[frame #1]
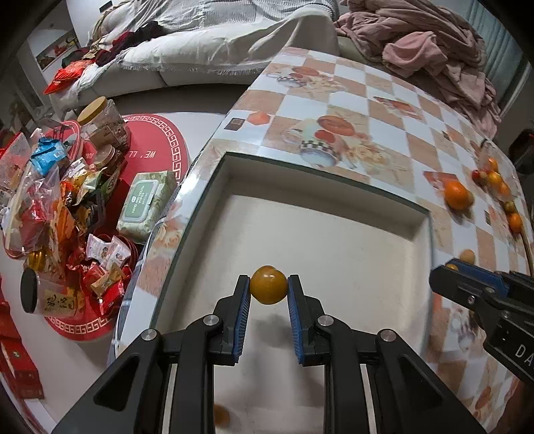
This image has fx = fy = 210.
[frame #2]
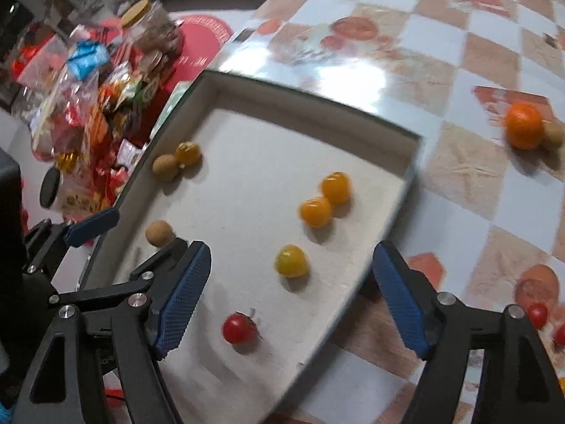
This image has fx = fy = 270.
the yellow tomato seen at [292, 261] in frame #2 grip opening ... 0.02 m
